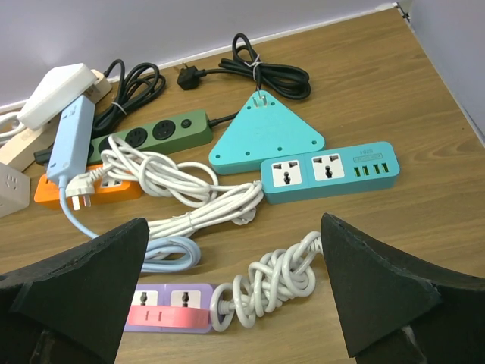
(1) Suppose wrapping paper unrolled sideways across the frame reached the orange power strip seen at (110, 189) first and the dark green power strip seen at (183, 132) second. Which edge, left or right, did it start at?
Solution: left
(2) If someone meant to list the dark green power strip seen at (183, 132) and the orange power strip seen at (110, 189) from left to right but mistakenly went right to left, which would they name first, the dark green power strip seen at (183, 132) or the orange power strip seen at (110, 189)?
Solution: the dark green power strip
